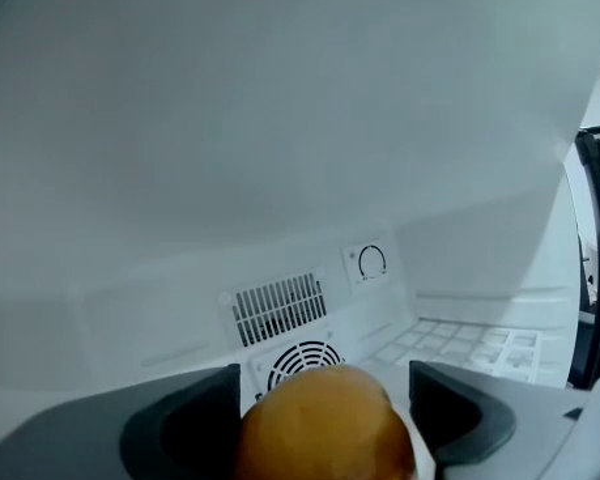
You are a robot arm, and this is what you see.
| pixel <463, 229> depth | 17.0 cm |
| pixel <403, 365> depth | 14.8 cm |
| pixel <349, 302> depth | 21.0 cm |
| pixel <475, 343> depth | 13.5 cm |
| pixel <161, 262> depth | 14.7 cm |
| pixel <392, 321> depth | 23.0 cm |
